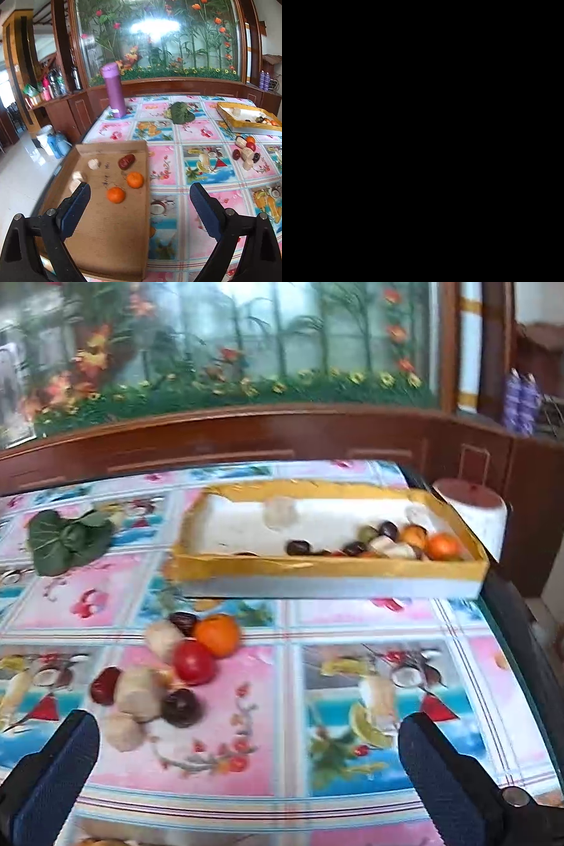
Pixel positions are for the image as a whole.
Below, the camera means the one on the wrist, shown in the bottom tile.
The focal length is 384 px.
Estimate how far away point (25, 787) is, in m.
0.07
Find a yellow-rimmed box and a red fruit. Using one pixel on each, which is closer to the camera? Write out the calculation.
Yellow-rimmed box: at (328, 567), depth ~ 30.9 cm
Red fruit: at (195, 662), depth ~ 26.4 cm
Depths: 26.4 < 30.9
Answer: red fruit
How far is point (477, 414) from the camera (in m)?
1.16
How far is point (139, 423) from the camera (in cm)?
114.5
